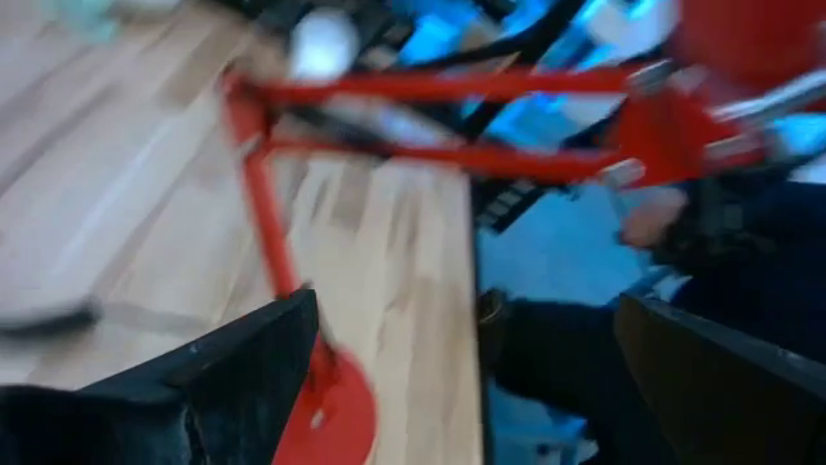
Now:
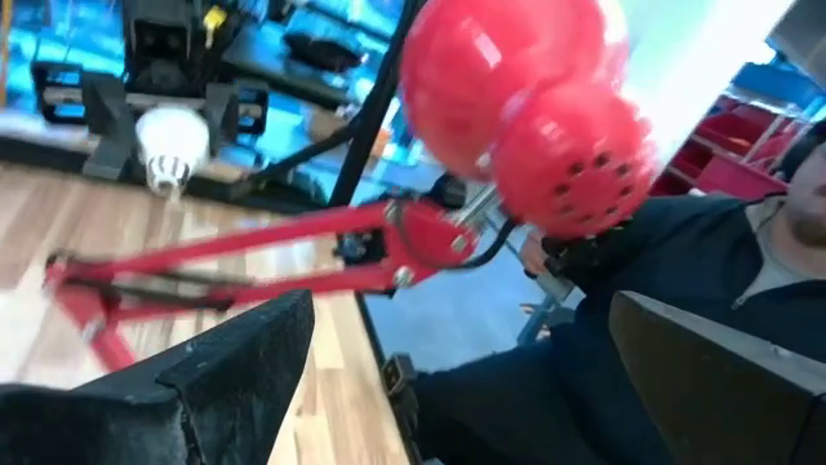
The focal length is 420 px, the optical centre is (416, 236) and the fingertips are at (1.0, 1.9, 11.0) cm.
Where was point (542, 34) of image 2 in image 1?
out of view
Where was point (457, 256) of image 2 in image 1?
[713, 162]
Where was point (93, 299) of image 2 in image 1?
[257, 115]
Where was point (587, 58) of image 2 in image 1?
out of view
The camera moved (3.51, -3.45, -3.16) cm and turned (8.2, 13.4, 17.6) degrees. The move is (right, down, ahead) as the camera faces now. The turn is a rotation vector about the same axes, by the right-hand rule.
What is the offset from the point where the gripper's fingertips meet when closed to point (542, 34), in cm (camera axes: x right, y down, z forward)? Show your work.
Match in image 1: out of view, so can't triangulate
Depth by eye ≈ 14.5 cm
Right of the camera = (x - centre x) × depth / focal length = (542 - 416) × 14.5 / 420 = 4.3 cm
Down from the camera = (y - centre y) × depth / focal length = (34 - 236) × 14.5 / 420 = -7.0 cm
From the fingertips = (right, down, depth) - fingertips = (4.3, -7.0, 14.5) - (1.0, 1.9, 11.0) = (3.3, -8.9, 3.5) cm
Would closing now pinch that exact spot? no
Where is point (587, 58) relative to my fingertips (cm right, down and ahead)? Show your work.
Match in image 1: out of view, so can't triangulate
Depth by eye ≈ 14.2 cm
Right of the camera = (x - centre x) × depth / focal length = (587 - 416) × 14.2 / 420 = 5.8 cm
Down from the camera = (y - centre y) × depth / focal length = (58 - 236) × 14.2 / 420 = -6.0 cm
From the fingertips = (right, down, depth) - fingertips = (5.8, -6.0, 14.2) - (1.0, 1.9, 11.0) = (4.8, -7.9, 3.2) cm
Would closing now pinch that exact spot? no
